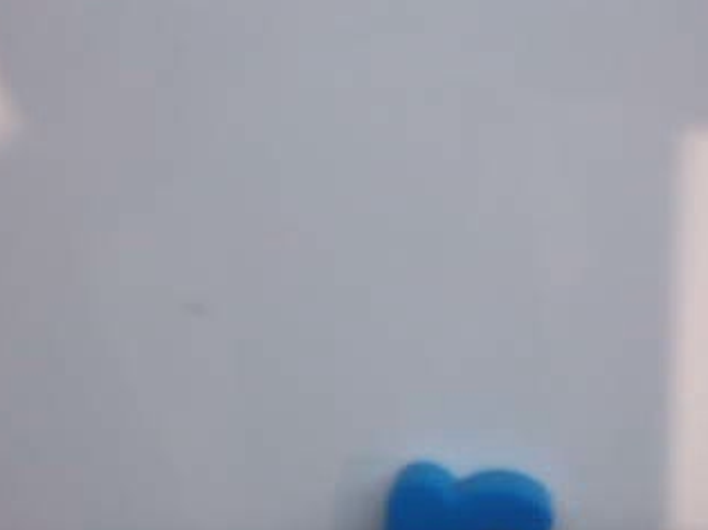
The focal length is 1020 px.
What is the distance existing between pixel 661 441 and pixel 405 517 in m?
0.027

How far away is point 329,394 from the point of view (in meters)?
0.106

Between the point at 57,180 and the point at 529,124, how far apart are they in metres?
0.048

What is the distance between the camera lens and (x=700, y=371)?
101mm

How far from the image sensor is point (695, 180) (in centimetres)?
10.0

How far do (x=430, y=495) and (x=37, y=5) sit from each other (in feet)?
0.206

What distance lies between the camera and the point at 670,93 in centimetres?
10.0

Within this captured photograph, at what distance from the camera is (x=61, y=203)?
4.24 inches

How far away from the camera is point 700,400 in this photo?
0.331ft

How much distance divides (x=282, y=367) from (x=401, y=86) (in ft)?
0.102

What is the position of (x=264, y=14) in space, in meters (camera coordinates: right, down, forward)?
(-0.009, -0.025, 0.104)

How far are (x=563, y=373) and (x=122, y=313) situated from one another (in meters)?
0.046

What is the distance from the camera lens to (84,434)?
10.9cm

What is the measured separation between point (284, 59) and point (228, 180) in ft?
0.044

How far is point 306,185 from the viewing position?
105 millimetres

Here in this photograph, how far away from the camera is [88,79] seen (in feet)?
0.350

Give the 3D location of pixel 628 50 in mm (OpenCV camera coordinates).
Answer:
(27, -21, 100)

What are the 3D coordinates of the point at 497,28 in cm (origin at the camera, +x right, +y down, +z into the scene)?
(1.4, -2.3, 10.1)
